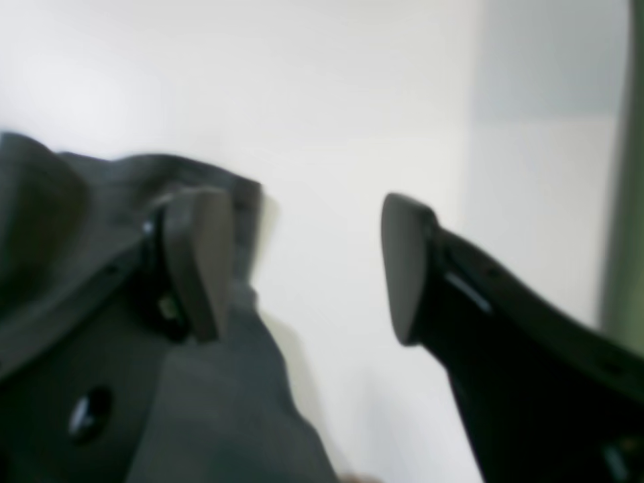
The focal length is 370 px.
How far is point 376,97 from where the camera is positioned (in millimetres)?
235

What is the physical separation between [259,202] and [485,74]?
17.6cm

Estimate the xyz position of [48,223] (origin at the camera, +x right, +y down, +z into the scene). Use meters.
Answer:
(-0.131, -0.009, 0.169)

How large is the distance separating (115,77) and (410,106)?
180 mm

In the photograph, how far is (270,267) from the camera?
20.4 cm

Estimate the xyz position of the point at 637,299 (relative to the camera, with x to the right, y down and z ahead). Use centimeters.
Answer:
(19.5, 3.6, 23.4)

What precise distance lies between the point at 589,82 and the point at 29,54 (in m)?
0.362

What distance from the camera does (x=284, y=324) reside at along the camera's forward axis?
20.0 cm

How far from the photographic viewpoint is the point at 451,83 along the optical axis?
24.5cm

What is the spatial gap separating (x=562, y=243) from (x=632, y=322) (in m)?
0.063

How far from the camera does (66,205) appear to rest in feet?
0.586

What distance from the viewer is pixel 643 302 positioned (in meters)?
0.234

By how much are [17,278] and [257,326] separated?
114 millimetres

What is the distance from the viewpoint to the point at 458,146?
0.237 m

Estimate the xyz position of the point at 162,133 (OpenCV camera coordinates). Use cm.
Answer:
(-9.3, -6.2, 20.9)

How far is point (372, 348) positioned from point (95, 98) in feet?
0.700

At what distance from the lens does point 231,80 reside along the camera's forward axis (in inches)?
8.73

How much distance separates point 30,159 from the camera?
0.597 ft
